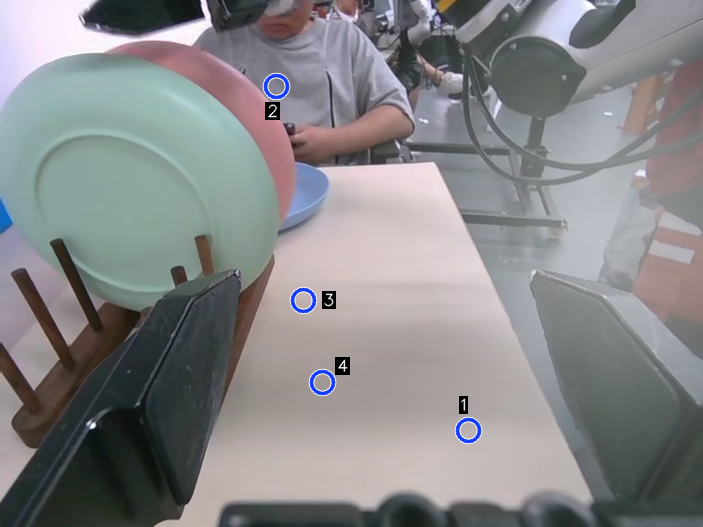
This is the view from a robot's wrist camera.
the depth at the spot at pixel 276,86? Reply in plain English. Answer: 1005 millimeters.
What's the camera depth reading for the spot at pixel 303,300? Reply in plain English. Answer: It's 375 millimeters away.
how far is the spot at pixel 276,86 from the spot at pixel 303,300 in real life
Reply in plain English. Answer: Best guess: 785 millimeters.
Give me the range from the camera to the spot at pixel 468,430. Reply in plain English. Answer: Roughly 261 millimeters from the viewpoint.
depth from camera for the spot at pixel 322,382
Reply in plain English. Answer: Approximately 298 millimeters.
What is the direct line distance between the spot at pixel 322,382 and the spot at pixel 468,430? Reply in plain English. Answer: About 100 millimeters, straight-line.
